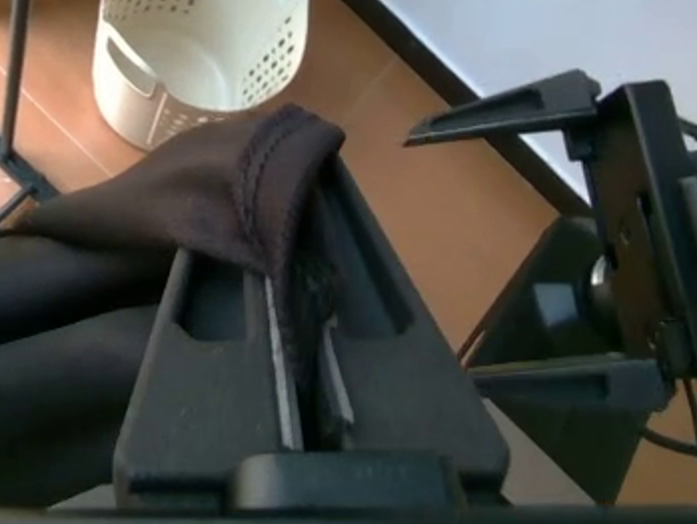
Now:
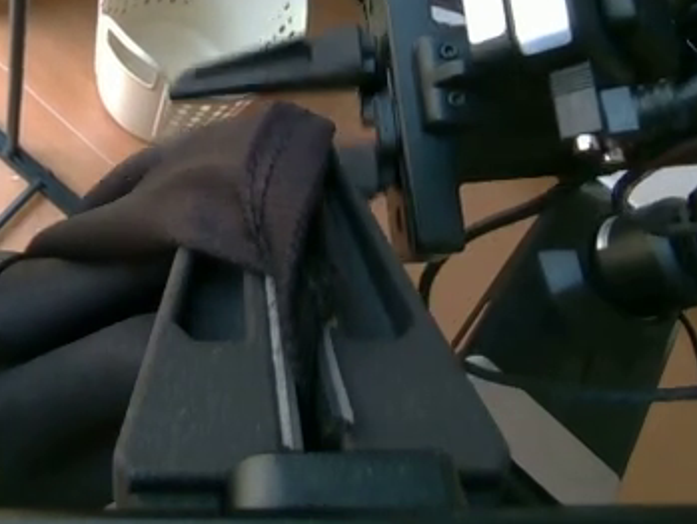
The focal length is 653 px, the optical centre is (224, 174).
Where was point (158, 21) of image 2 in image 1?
[158, 29]
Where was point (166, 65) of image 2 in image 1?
[165, 74]
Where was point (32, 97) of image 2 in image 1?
[29, 100]
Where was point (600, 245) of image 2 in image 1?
[595, 280]
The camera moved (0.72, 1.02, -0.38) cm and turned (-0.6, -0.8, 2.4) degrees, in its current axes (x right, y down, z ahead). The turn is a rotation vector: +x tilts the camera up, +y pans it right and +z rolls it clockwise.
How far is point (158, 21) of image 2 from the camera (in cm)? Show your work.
Match in image 1: (158, 29)
Lens distortion: small
With the camera's turn undone = (158, 29) rotated by (0.6, 0.8, -2.4) degrees = (161, 25)
Disparity in y = 25 − 21 = 4 px, too small to triangulate
Depth by eye ≈ 153.5 cm
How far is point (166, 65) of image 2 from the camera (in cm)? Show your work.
Match in image 1: (165, 74)
Lens distortion: small
With the camera's turn undone = (165, 74) rotated by (0.6, 0.8, -2.4) degrees = (170, 69)
Disparity in x = 170 − 166 = 4 px, too small to triangulate
Depth by eye ≈ 150.9 cm
